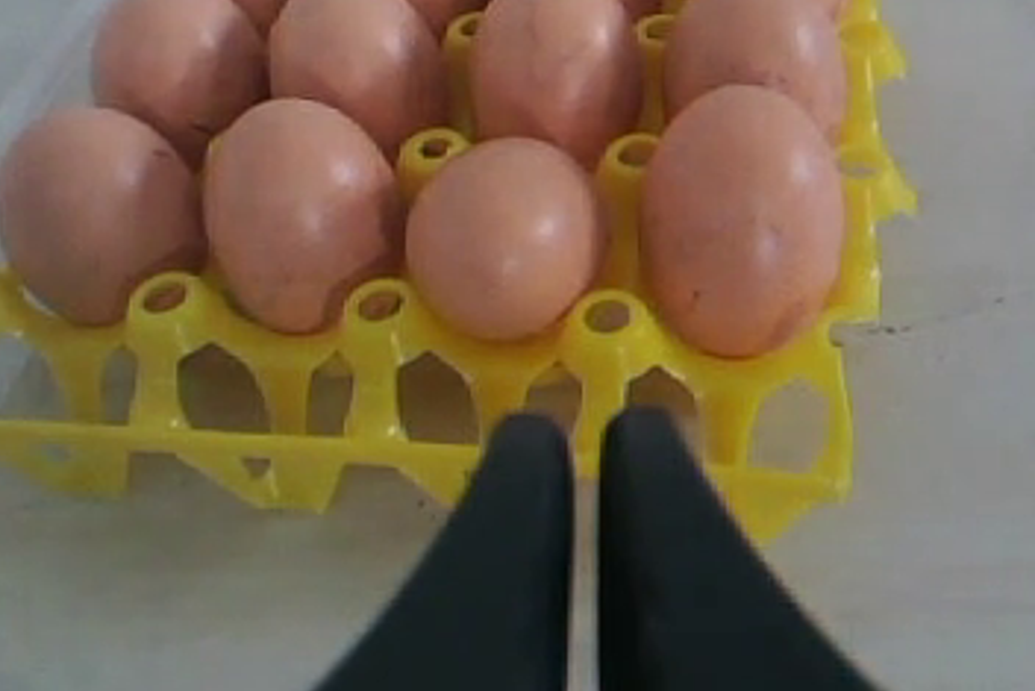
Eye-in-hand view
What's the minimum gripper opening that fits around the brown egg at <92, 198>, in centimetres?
It's about 4 cm across.
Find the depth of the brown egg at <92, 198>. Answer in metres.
About 0.31 m from the camera.
